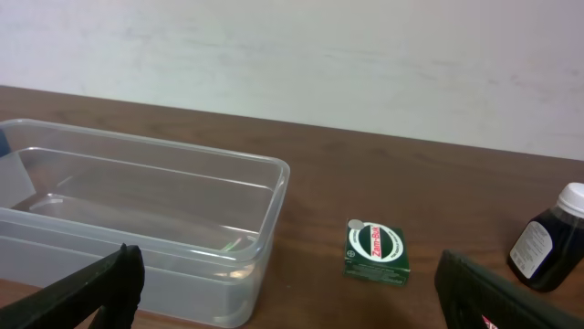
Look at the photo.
how far is the white cap away from the gripper tips
I need it in cm.
Answer: 30.9 cm
How far apart are the fingertips and the green Zam-Buk box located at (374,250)? I need it in cm.
Answer: 22.6 cm
